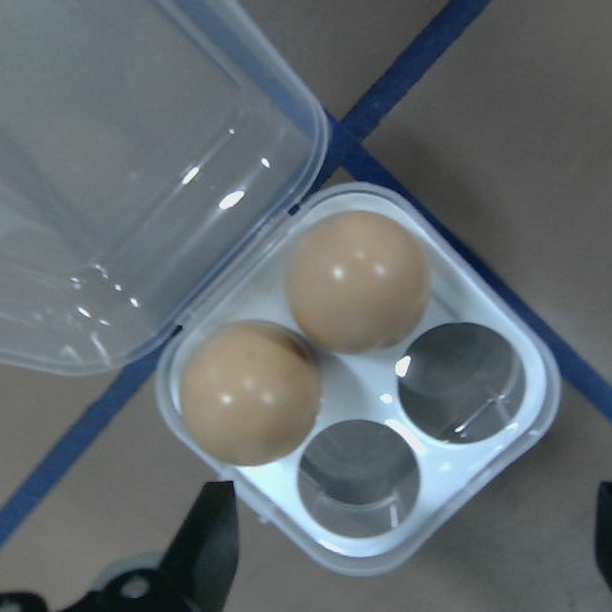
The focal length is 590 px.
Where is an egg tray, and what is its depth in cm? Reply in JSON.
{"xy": [385, 466], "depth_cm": 20.4}
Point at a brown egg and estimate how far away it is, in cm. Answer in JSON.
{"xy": [250, 383], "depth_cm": 16.2}
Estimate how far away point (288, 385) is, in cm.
16.3
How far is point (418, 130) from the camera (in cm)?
20.8
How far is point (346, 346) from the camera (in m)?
0.167
